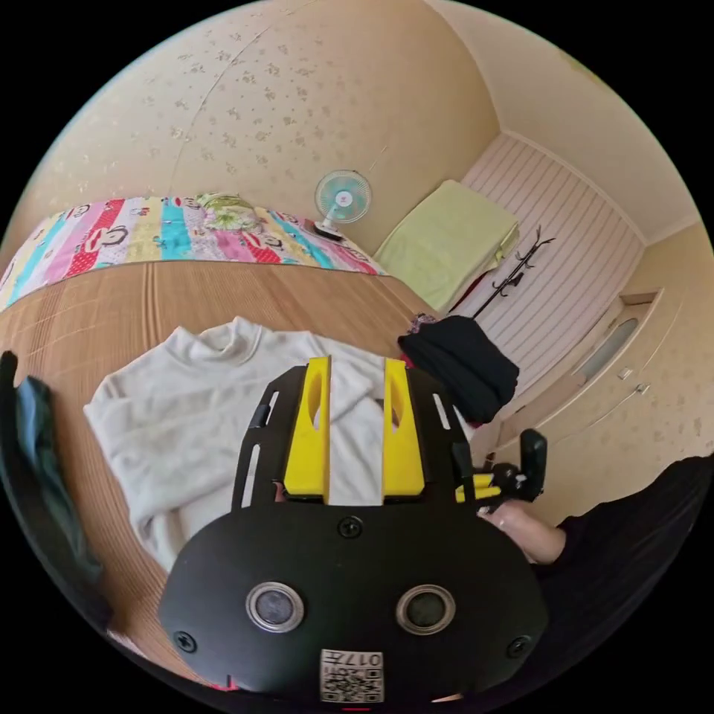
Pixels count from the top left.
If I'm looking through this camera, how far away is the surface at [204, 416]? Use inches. 8.7 inches.
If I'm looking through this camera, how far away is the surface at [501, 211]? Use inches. 53.1 inches.
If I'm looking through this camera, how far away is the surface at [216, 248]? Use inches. 19.6 inches.
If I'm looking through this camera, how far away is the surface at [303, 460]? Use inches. 2.7 inches.
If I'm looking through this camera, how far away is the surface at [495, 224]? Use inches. 55.1 inches.
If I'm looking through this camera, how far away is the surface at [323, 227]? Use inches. 43.7 inches.
